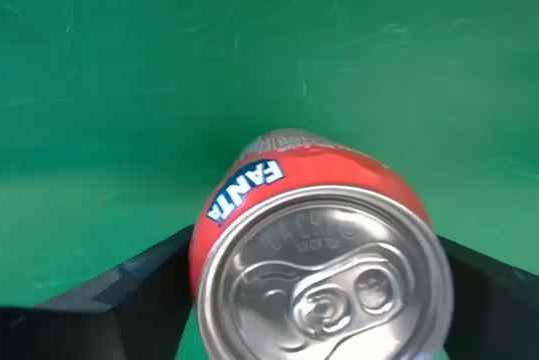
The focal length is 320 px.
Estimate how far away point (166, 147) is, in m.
0.181
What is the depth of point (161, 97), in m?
0.175
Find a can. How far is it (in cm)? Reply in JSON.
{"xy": [322, 280], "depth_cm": 7.3}
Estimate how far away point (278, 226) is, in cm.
7.2
